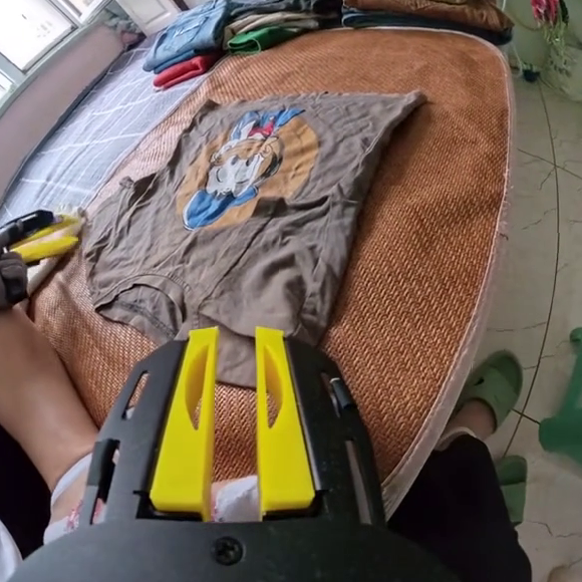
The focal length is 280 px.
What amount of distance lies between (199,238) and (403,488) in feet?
0.997

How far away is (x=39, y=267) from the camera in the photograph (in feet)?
1.315

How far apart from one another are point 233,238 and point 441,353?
217mm

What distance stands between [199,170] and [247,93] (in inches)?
9.51

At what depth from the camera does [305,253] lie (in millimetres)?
242

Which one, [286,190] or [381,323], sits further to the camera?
[286,190]

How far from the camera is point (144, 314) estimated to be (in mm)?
276

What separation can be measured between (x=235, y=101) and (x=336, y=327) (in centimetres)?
49.3

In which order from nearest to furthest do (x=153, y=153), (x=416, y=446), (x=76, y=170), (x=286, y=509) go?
1. (x=286, y=509)
2. (x=416, y=446)
3. (x=153, y=153)
4. (x=76, y=170)

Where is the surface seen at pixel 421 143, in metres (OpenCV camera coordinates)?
(0.150, -0.168, 0.286)

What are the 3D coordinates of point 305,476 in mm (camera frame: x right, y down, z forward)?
(5, 45, 60)

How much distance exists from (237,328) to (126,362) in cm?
14.4

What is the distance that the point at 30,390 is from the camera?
224 mm

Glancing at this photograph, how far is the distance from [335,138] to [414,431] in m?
0.315

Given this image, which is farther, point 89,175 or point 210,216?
point 89,175

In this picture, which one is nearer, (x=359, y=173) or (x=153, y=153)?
(x=359, y=173)

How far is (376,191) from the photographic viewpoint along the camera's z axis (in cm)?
26.8

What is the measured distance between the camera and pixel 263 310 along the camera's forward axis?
22.8 centimetres

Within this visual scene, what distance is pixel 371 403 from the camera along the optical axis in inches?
7.04

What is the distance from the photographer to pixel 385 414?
0.568 ft

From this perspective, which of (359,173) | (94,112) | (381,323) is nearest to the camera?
(381,323)

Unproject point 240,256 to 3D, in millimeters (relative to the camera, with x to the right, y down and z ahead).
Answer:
(-48, -34, 270)

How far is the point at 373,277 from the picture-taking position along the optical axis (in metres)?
0.225
